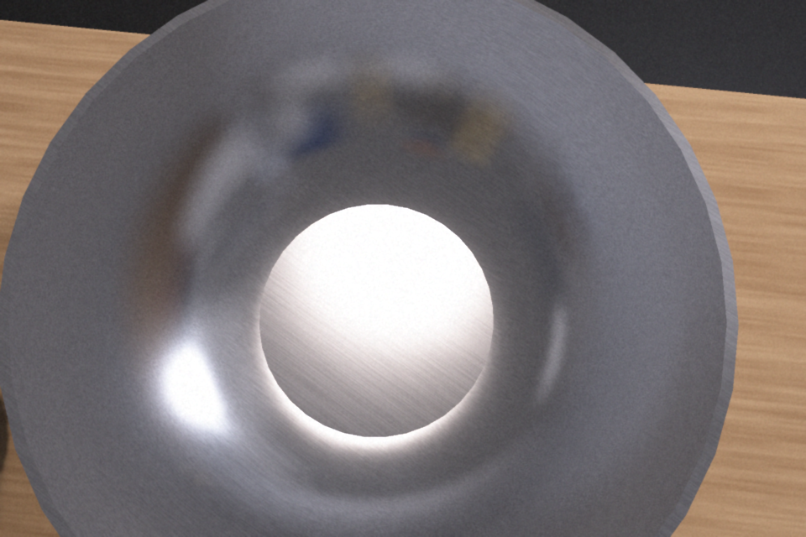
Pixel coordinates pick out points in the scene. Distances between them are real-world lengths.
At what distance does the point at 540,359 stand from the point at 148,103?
0.145 m

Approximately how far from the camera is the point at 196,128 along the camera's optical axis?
212mm

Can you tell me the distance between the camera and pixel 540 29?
19.3 cm

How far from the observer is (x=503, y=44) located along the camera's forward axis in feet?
0.666

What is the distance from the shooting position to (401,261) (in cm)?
23.3

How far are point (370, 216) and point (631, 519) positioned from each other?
12.5 cm

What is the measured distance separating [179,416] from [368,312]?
68mm

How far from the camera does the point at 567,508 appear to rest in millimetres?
189

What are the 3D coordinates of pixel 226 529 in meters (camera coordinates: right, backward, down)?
(-0.050, -0.193, 0.074)

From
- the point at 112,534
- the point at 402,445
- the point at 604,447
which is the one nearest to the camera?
the point at 112,534

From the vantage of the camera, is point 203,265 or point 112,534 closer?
point 112,534

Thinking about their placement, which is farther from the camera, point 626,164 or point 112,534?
point 626,164

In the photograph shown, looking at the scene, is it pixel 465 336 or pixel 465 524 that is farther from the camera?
pixel 465 336

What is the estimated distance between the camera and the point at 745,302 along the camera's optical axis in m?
0.234

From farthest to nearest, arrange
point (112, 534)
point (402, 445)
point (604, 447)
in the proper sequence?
point (402, 445), point (604, 447), point (112, 534)

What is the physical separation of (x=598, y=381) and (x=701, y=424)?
0.039 meters

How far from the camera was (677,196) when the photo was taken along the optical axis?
0.187m

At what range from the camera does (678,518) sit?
0.163 metres

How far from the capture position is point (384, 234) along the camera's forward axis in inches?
9.24

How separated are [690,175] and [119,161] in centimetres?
16.2

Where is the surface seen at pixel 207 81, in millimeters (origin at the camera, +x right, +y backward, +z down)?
(-59, -206, -57)

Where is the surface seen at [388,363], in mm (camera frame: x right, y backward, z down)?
(-5, -226, 32)

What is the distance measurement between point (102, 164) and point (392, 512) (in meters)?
0.135
